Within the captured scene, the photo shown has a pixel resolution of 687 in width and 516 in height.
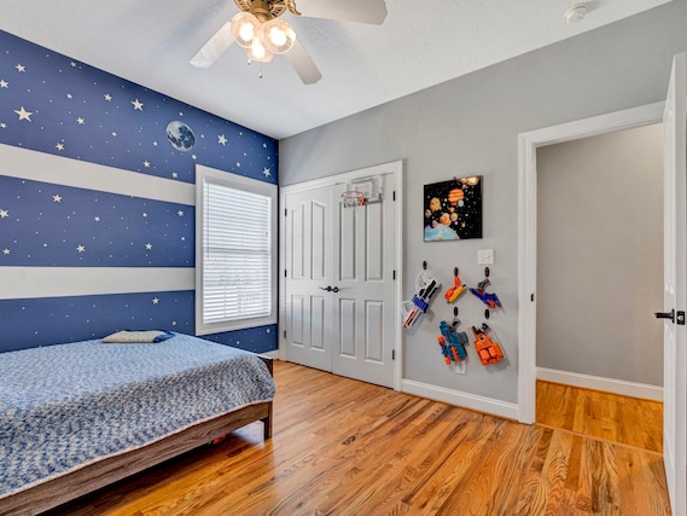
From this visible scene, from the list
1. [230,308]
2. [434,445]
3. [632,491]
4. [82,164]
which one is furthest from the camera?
[230,308]

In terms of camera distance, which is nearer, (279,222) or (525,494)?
(525,494)

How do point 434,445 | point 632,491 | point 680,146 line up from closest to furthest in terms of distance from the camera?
point 680,146 → point 632,491 → point 434,445

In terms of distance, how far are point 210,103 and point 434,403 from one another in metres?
3.39

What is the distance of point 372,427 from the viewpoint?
2380mm

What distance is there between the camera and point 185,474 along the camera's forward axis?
6.07 feet

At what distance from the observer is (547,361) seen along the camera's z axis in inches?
131

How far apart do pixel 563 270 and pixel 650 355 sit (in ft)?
3.11

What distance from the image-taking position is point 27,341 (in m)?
2.35

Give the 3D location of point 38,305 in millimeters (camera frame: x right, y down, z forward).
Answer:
(-2172, 335, 2397)

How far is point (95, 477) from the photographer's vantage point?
1543mm

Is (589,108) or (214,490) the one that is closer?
(214,490)

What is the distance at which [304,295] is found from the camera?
3.83 metres

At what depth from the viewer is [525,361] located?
2.40 m

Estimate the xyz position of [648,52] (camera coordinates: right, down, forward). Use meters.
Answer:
(1.86, -1.25, 2.03)

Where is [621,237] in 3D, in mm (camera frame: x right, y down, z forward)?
(2463, -182, 2959)

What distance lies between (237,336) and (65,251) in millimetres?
1687

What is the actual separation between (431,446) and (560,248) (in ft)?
7.67

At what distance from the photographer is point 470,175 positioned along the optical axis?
2697 mm

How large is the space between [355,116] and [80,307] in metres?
2.93

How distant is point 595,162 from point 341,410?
10.4 ft

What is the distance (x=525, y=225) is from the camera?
2416 millimetres

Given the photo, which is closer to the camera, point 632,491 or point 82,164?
point 632,491
